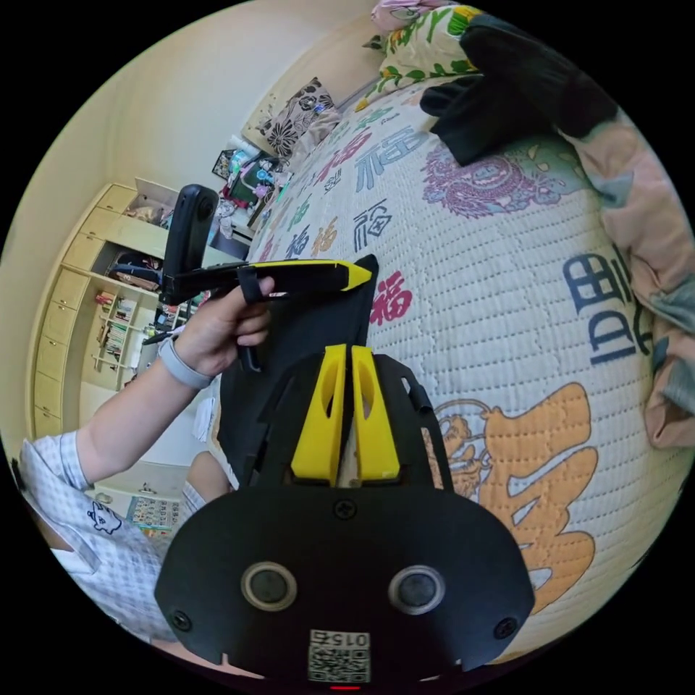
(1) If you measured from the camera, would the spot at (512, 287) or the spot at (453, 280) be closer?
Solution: It's the spot at (512, 287).
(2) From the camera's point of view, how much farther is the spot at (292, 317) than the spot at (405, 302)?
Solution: by 10.7 cm
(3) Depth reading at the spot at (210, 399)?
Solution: Maybe 76.4 cm.
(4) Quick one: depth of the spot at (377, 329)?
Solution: About 17.7 cm.
